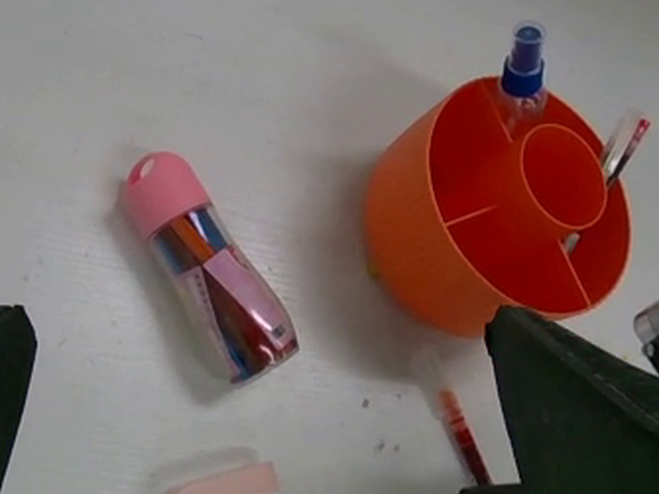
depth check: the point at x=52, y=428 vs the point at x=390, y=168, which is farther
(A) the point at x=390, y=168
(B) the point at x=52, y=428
(A) the point at x=390, y=168
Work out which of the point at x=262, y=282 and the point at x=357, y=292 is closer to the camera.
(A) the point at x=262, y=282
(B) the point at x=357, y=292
(A) the point at x=262, y=282
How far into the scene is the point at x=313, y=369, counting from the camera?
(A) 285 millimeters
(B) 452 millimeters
(B) 452 millimeters
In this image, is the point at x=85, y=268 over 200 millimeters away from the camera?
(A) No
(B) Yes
(B) Yes
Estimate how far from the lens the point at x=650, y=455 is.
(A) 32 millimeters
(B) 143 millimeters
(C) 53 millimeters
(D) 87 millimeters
(D) 87 millimeters
